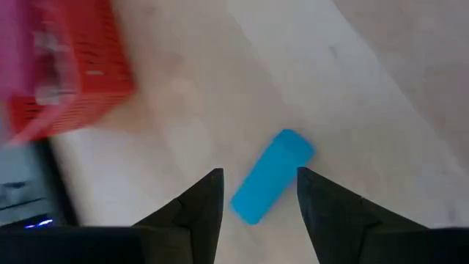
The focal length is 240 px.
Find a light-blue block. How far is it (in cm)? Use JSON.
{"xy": [272, 176], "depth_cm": 12.9}
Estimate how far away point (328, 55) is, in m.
0.116
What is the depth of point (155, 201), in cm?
18.8
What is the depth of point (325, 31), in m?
0.116
